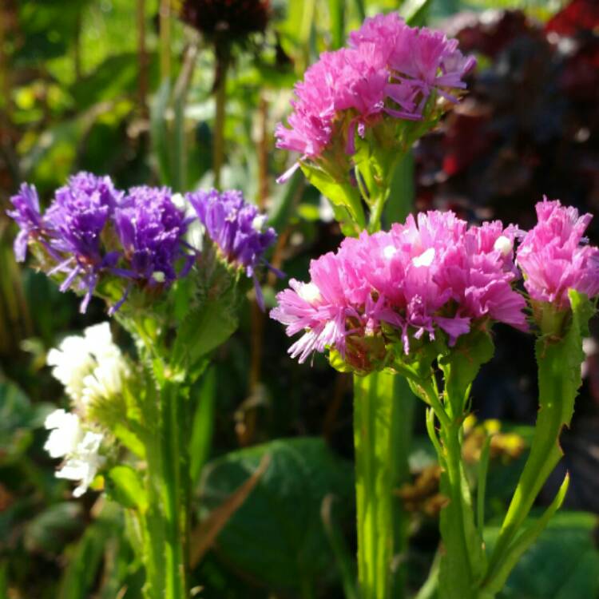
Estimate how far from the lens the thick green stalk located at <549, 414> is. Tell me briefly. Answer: The camera sees the thick green stalk located at <549, 414> at a depth of 19.4 cm.
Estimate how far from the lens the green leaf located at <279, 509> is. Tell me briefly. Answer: The camera sees the green leaf located at <279, 509> at a depth of 30.0 cm.
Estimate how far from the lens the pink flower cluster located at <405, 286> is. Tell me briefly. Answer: The camera sees the pink flower cluster located at <405, 286> at a depth of 17.8 cm.
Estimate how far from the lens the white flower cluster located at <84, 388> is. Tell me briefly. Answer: The camera sees the white flower cluster located at <84, 388> at a depth of 22.5 cm.
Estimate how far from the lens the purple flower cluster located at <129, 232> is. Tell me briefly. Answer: The camera sees the purple flower cluster located at <129, 232> at a depth of 20.7 cm.
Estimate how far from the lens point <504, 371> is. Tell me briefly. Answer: The camera sees point <504, 371> at a depth of 38.5 cm.
